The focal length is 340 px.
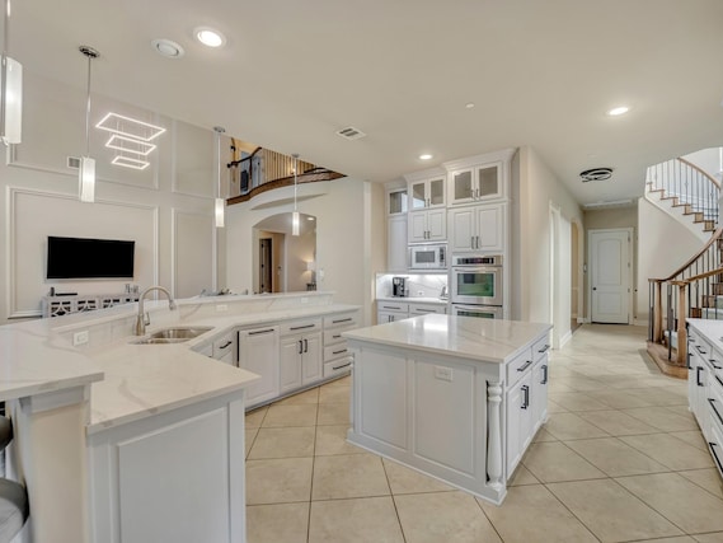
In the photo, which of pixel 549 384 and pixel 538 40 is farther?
pixel 549 384

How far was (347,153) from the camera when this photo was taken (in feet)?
14.3

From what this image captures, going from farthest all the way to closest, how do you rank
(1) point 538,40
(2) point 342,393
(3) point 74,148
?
(3) point 74,148, (2) point 342,393, (1) point 538,40

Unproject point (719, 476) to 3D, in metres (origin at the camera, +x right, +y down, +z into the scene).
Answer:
(2.34, 1.33, 2.18)

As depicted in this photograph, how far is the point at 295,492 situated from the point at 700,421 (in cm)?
319

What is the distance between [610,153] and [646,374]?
2908 mm

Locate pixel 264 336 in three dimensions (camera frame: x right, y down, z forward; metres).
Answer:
(-0.95, 0.64, 3.33)

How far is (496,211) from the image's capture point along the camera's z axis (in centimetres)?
435

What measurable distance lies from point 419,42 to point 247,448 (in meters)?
3.16

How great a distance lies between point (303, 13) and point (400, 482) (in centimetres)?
293

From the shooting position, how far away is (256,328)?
3268 mm

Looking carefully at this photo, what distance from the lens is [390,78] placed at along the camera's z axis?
2657mm

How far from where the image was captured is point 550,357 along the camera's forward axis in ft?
16.8

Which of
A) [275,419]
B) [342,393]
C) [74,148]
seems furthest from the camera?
[74,148]

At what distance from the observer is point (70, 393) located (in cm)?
96

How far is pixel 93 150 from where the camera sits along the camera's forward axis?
5.54 meters

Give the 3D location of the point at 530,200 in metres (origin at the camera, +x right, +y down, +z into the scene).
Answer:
(2.10, -0.88, 4.17)

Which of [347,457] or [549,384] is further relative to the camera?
[549,384]

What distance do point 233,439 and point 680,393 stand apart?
461 centimetres

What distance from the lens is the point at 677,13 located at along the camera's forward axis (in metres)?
1.99

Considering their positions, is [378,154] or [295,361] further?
[378,154]

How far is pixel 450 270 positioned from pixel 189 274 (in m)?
5.00

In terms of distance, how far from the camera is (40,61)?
7.94 ft
